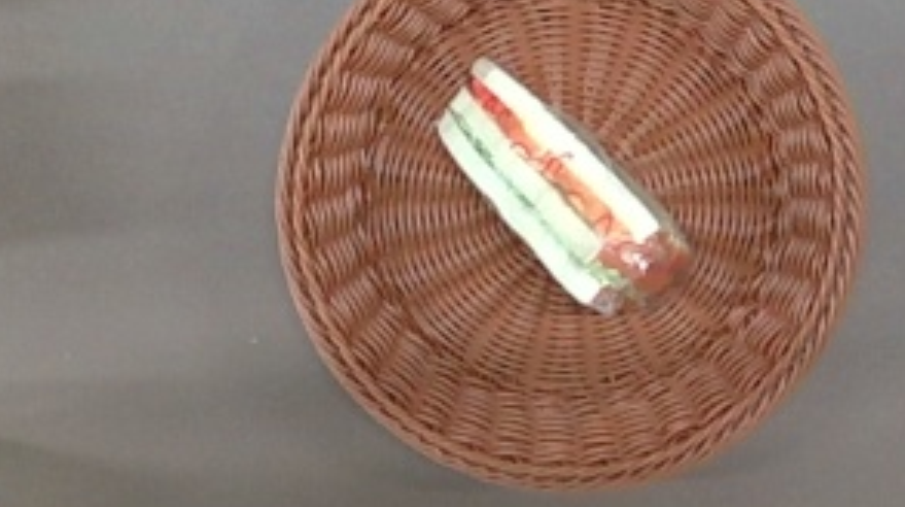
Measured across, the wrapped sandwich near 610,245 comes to 0.056 m.
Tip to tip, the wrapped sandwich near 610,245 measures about 0.134 m.
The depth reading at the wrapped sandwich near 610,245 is 0.545 m.
